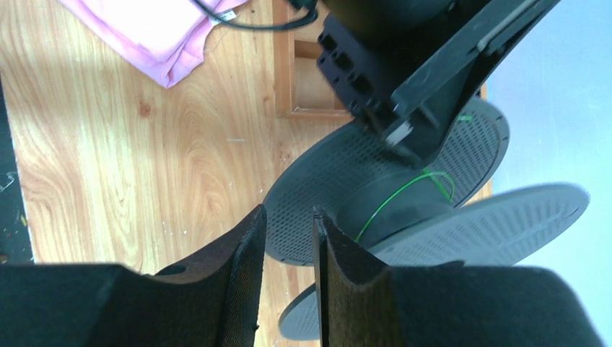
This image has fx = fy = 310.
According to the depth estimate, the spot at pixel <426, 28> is 10.8 centimeters from the camera.
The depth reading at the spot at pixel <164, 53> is 32.1 centimeters.
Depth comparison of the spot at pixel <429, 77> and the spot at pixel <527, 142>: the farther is the spot at pixel <527, 142>.
